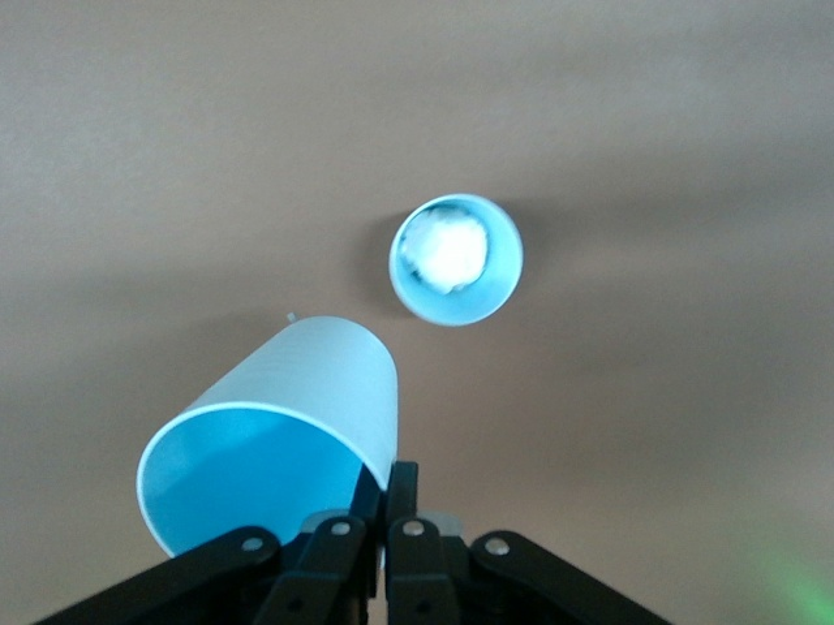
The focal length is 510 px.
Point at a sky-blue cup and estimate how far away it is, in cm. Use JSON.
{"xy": [471, 305], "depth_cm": 32.1}
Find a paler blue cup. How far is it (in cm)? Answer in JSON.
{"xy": [267, 452], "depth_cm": 20.6}
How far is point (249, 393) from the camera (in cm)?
13.5
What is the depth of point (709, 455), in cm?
44.3
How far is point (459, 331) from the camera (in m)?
0.391
